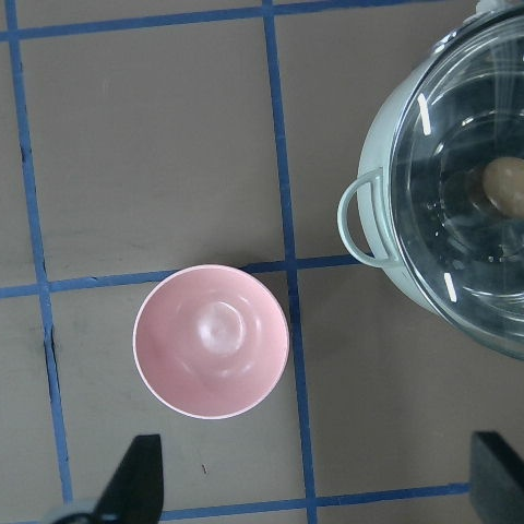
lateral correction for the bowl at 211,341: Left.
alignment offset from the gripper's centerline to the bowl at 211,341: Left by 2.8 inches; down by 2.0 inches.
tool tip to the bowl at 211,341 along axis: 12.4 inches.
